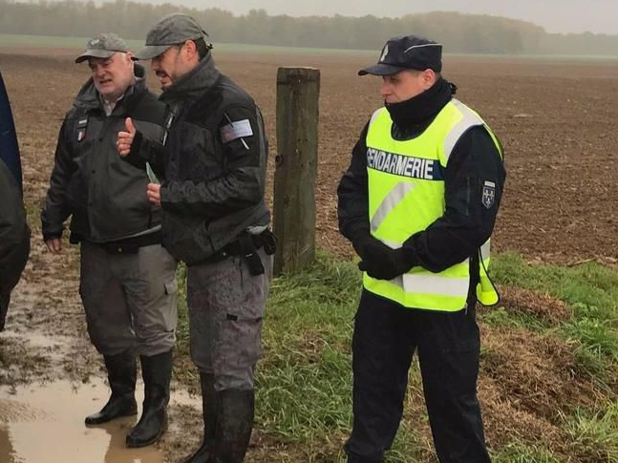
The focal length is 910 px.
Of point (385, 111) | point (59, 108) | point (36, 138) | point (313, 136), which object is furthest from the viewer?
point (59, 108)

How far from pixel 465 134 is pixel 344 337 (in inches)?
109

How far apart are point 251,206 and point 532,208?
8870 mm

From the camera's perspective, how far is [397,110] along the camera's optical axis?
11.8 feet

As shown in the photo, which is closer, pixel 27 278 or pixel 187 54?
pixel 187 54

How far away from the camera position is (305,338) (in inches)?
231

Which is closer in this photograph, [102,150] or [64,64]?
[102,150]

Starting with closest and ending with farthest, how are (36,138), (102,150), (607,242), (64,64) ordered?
(102,150)
(607,242)
(36,138)
(64,64)

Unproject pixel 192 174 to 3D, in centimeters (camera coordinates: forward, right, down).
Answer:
(388, -50, -25)

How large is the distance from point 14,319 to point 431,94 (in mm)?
4014

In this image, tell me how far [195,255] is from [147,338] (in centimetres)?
94

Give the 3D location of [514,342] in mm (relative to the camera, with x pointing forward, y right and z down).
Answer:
(5893, 1310, 704)

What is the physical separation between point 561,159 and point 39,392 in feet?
44.8

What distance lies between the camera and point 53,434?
462cm

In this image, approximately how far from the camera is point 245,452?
4.24 meters

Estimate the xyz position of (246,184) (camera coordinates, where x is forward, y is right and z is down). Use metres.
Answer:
(3.74, -0.26, -0.19)

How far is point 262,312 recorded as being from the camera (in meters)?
3.95

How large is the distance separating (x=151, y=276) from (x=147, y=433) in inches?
30.6

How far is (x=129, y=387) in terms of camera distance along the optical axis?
4868 millimetres

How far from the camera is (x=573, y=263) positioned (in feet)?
30.0

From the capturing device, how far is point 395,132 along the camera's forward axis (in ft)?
12.0

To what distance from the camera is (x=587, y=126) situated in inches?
966

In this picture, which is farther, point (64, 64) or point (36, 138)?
point (64, 64)
